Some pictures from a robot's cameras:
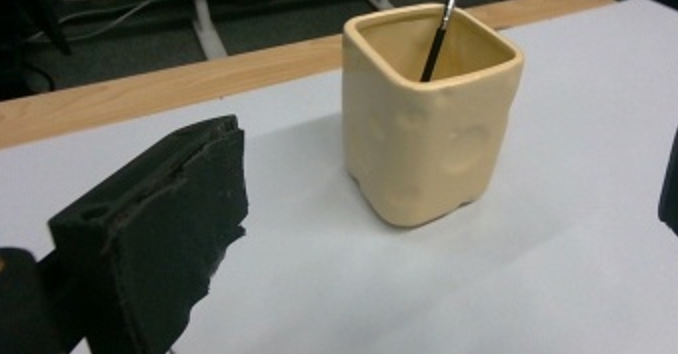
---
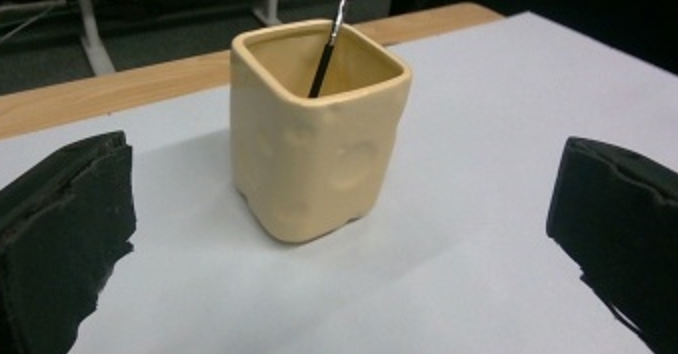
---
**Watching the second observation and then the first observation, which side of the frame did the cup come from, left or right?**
left

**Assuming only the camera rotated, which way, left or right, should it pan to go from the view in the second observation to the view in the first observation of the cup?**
left

